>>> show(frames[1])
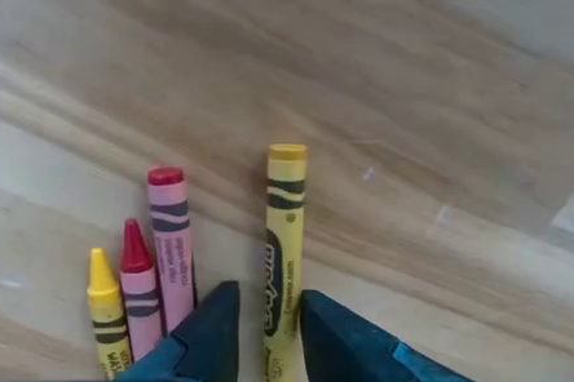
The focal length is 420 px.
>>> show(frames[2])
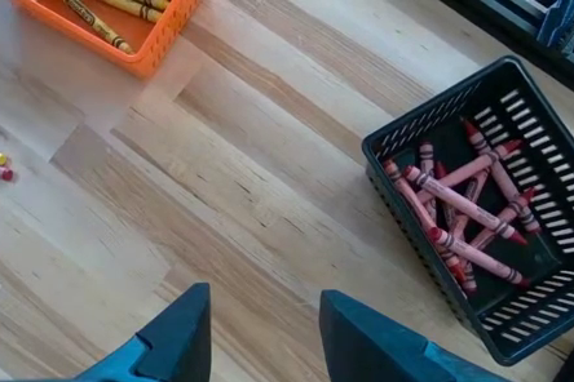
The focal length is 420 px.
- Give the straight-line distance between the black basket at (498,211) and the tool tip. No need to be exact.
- 10 inches
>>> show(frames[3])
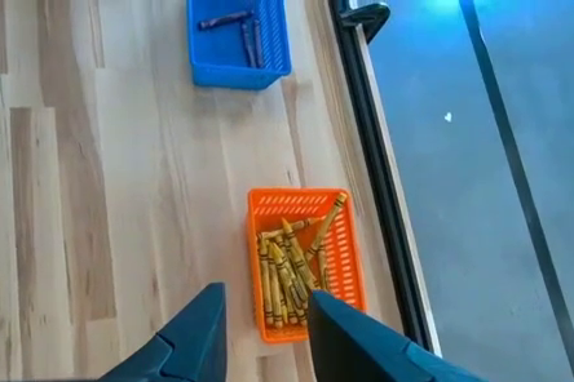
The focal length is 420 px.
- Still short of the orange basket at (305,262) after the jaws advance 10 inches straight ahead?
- Yes
